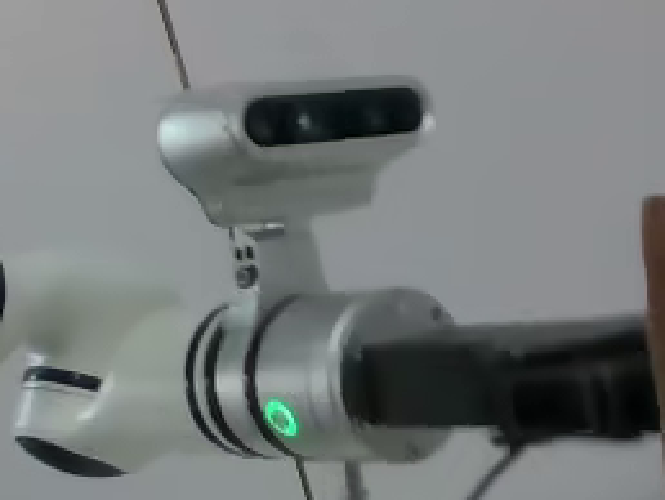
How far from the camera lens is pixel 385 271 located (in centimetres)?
88.3

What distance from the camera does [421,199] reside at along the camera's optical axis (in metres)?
0.886

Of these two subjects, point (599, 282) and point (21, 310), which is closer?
point (21, 310)

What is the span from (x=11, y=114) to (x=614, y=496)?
1.323 feet

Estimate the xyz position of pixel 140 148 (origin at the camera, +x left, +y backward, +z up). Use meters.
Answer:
(0.105, -0.858, 0.056)

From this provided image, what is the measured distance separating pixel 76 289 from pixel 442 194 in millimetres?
356

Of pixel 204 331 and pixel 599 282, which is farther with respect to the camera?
pixel 599 282

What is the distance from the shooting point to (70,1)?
85.1cm

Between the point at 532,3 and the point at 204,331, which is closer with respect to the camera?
the point at 204,331

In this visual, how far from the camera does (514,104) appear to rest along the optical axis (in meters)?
0.895

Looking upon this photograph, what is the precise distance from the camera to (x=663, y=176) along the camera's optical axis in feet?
2.983

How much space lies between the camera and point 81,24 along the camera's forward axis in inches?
33.53

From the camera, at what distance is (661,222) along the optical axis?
34.7cm

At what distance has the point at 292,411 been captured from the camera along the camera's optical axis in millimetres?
502

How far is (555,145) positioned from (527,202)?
0.115ft

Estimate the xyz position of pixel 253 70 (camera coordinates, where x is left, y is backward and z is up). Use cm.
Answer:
(4.4, -86.9, 9.8)

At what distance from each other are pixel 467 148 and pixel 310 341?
1.341 ft

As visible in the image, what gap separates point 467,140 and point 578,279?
0.101m

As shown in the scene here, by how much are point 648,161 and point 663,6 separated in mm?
85

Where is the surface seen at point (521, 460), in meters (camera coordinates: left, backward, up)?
(-0.108, -0.897, -0.120)

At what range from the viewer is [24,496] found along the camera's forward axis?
85.4 cm
